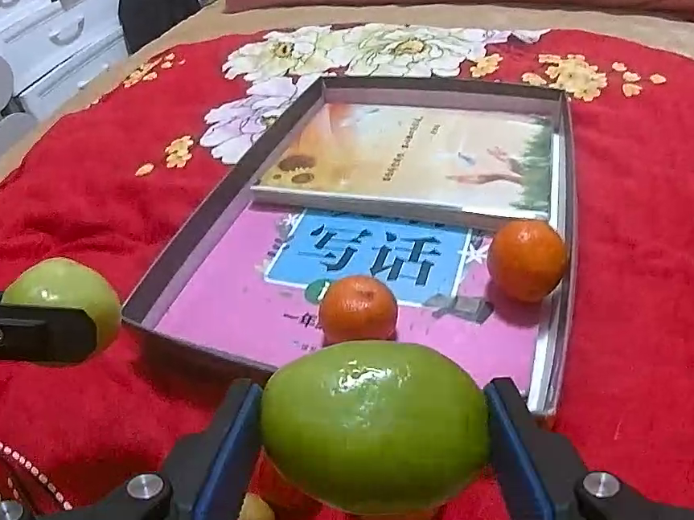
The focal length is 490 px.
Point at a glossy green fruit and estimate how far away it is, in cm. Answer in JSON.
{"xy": [373, 427], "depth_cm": 9.8}
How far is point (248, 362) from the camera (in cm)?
21.4
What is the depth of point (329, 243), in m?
0.311
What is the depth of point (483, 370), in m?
0.230
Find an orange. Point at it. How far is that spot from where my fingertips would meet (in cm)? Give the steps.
Where the fingertips would meet: pixel (379, 397), depth ≈ 12.9 cm
Orange: pixel (525, 255), depth ≈ 23.8 cm
Ahead = object depth - fingertip depth = 23.8 - 12.9 = 10.9 cm
Right of the fingertips ≈ 7.4 cm
Down from the fingertips ≈ -3.9 cm
Total distance = sqrt(ahead^2 + right^2 + down^2) = sqrt(10.9^2 + 7.4^2 + (-3.9)^2) = 13.7 cm
